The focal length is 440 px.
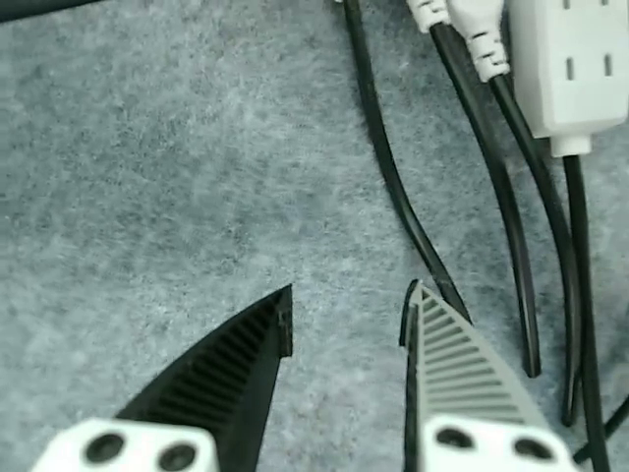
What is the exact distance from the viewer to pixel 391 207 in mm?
157

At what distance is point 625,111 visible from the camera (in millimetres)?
140

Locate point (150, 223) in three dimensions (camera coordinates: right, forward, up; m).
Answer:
(-0.057, 0.155, 0.004)

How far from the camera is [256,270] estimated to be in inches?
6.16

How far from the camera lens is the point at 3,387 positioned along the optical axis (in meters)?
0.16

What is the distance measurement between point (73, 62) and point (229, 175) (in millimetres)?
65

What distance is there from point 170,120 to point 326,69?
5.7cm

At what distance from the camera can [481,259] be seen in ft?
0.52

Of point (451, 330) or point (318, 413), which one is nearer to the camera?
point (451, 330)

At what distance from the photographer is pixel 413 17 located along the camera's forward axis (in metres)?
0.15

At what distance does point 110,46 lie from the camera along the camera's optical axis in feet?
0.50

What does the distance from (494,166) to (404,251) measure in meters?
0.04

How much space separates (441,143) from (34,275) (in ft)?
0.49

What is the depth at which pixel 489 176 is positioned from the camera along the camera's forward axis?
0.16 metres

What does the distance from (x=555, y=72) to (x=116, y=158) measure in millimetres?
147

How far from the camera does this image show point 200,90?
15.3cm

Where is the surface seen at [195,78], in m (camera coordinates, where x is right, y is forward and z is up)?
(-0.041, 0.153, 0.054)

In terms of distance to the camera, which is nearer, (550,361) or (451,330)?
(451,330)

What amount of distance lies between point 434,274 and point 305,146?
0.210 ft

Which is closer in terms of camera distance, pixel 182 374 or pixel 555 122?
pixel 182 374

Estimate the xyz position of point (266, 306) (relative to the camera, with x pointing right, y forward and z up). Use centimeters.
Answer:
(-1.3, 12.0, -1.9)
